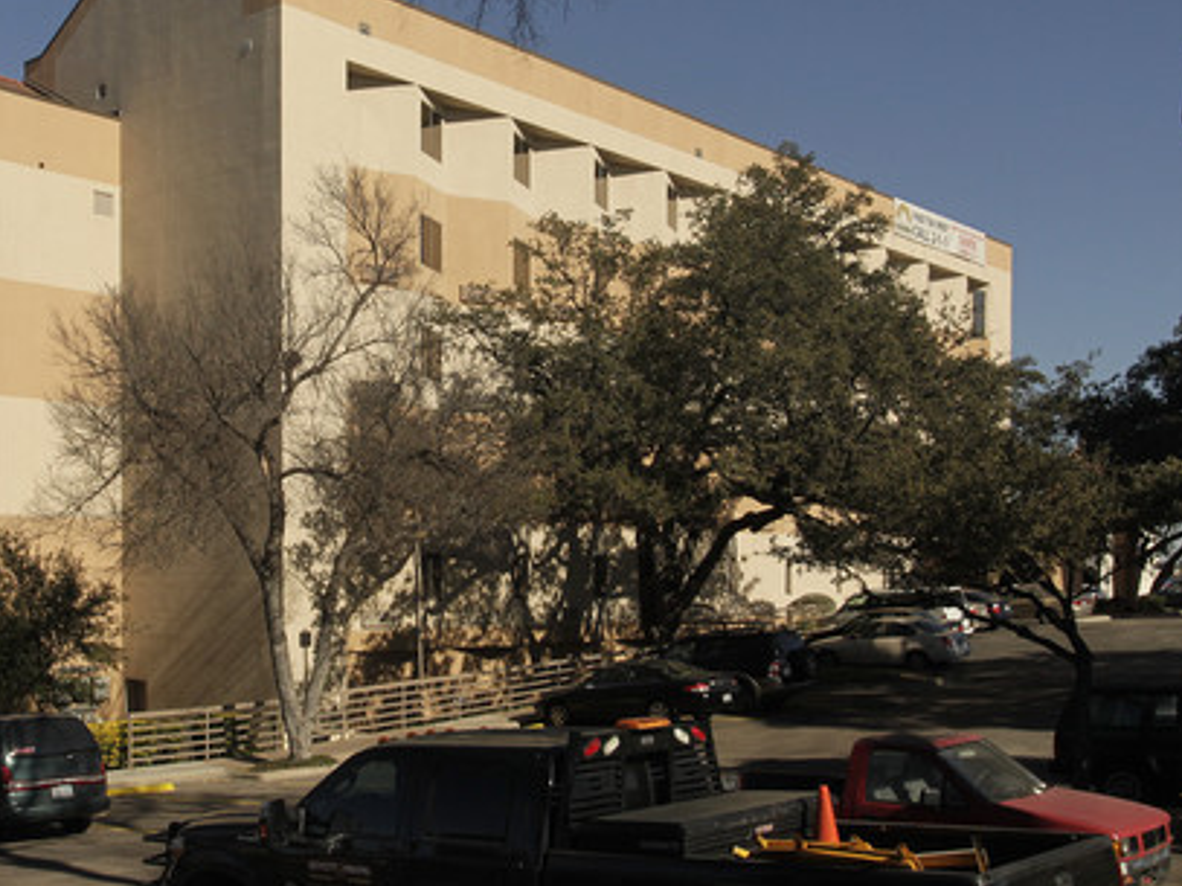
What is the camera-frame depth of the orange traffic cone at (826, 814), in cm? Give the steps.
Edge pixels: (827, 784), (827, 845)
Real size across the line of sight ≈ 35.3 cm
Size in pixels = 845 - 784 = 61 px
Focal length ≈ 1550 px
Distance = focal length × real size / size in pixels = 1550 × 35.3 / 61 = 897.0 cm
